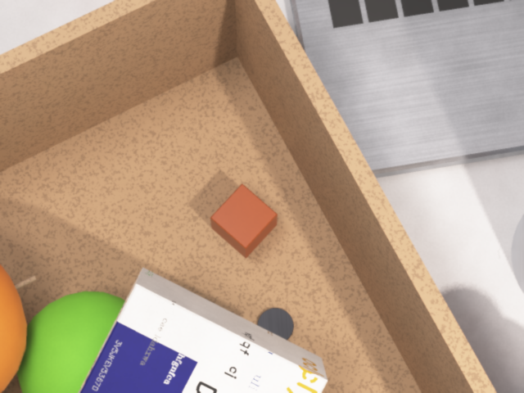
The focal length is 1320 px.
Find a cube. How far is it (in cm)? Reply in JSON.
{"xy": [244, 220], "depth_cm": 65.7}
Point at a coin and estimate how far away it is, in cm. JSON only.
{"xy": [277, 322], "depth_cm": 66.5}
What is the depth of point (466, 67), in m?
0.693
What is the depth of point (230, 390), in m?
0.548
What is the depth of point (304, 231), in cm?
68.0
